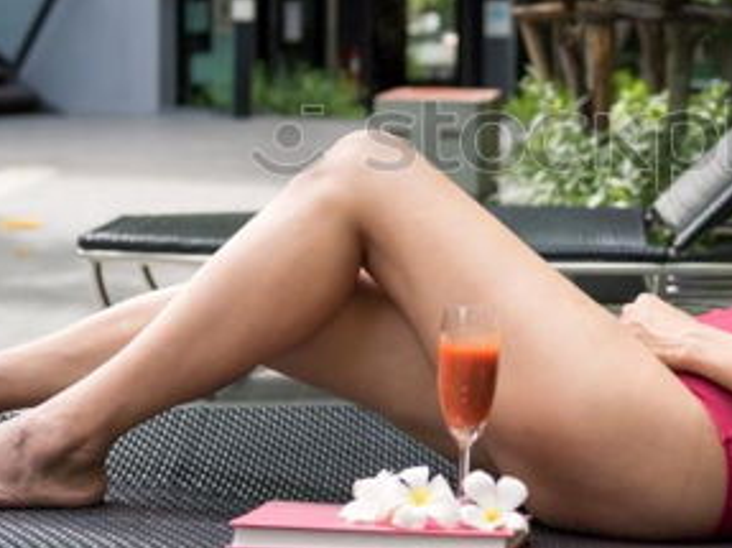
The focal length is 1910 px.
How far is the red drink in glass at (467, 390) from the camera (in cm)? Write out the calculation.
Edge pixels: (468, 335), (468, 434)
Actual span ≈ 11.5 cm
Span in the image = 434 - 335 = 99 px
Depth = focal length · actual span / span in the image = 1910 · 11.5 / 99 = 221.9 cm
